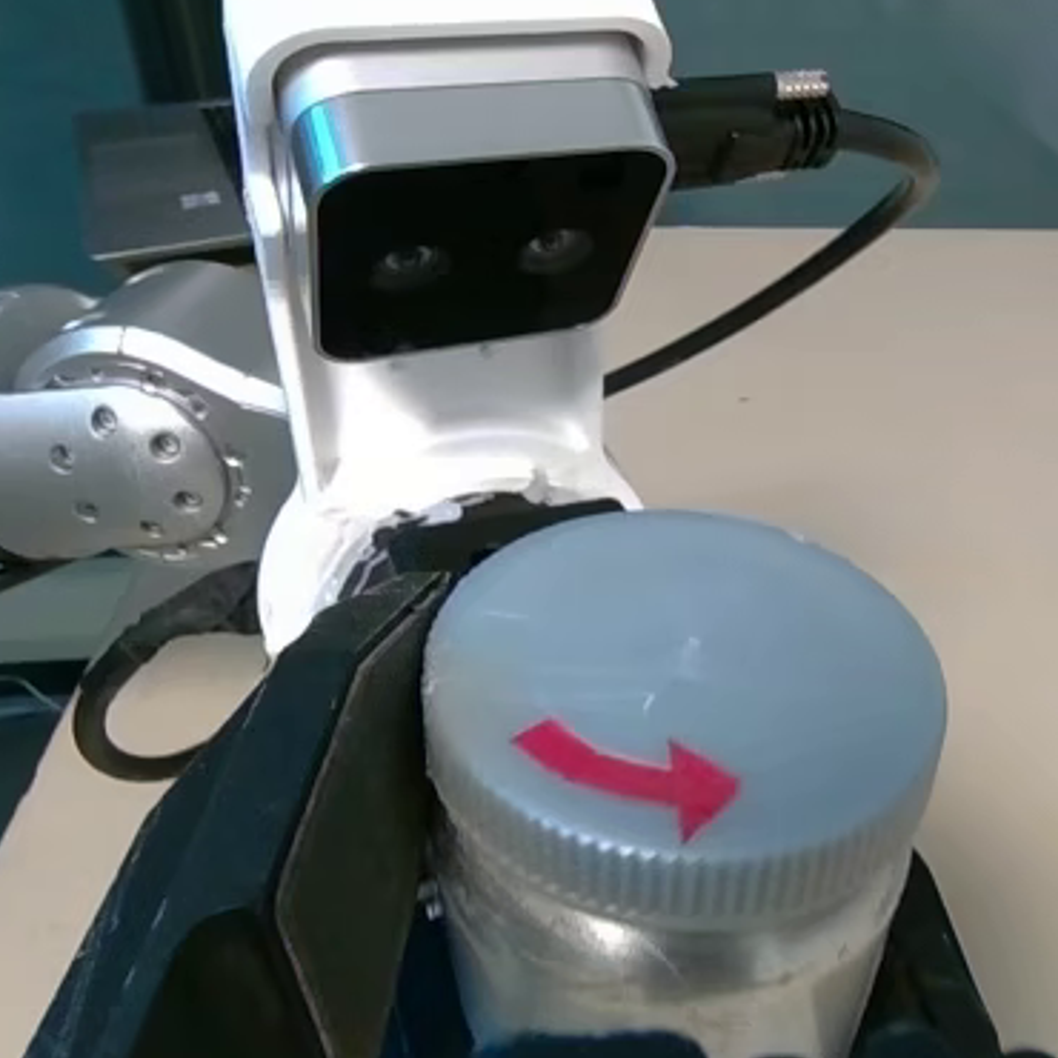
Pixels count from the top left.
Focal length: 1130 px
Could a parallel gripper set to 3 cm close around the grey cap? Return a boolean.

False

